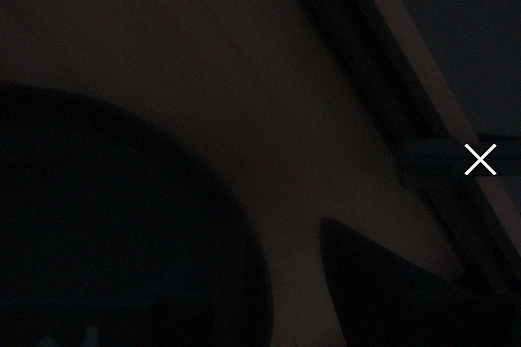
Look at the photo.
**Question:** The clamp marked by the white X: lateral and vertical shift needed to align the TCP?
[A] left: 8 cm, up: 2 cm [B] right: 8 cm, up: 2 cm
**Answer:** B

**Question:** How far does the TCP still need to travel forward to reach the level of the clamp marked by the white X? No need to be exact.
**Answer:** 3 cm

